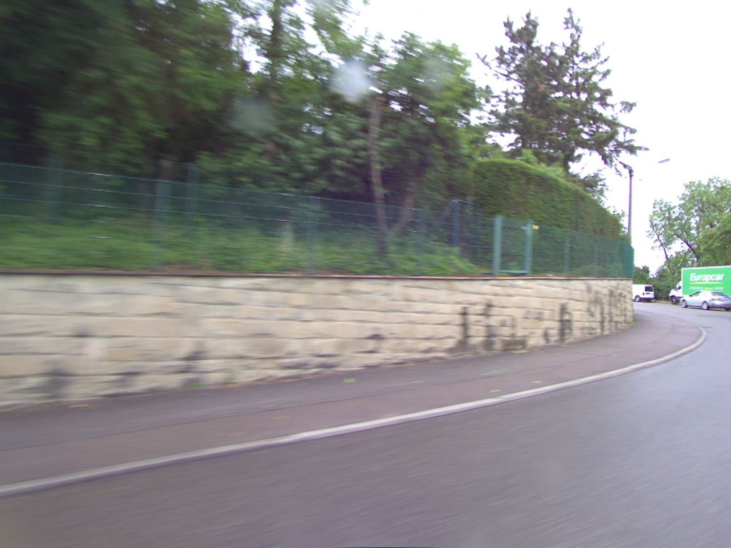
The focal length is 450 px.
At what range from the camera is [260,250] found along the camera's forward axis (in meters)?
7.78

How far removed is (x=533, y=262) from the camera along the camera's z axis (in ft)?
38.9

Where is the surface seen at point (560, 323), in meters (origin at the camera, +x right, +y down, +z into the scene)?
(5.19, 1.27, 11.69)

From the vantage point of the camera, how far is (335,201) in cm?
1100

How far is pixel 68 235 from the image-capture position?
6.60 m

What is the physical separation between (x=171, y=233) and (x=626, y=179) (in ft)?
84.7

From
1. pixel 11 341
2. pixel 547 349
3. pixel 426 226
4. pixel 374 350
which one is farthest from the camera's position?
pixel 426 226

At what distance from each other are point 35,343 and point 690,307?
114 ft

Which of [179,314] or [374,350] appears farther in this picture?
[374,350]

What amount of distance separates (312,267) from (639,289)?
48.8 meters

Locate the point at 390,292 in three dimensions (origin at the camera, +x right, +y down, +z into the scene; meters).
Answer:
(0.48, 0.34, 8.34)

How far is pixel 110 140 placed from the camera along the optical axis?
25.2 ft

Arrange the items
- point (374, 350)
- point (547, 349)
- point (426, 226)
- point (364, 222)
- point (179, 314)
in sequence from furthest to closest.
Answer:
point (426, 226), point (364, 222), point (547, 349), point (374, 350), point (179, 314)

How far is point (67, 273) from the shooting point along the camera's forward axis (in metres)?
6.02

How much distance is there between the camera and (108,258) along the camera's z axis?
661 centimetres

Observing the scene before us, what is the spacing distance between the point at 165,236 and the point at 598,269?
43.1 feet

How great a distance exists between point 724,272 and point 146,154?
42.7m

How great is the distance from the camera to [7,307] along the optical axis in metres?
5.67

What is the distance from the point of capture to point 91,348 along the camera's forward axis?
6040mm

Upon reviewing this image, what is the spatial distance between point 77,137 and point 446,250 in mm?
7340

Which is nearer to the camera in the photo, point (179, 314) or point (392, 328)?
point (179, 314)

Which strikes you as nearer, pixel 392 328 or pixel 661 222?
pixel 392 328

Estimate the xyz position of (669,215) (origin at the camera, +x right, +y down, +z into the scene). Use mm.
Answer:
(37302, -6952, 53364)
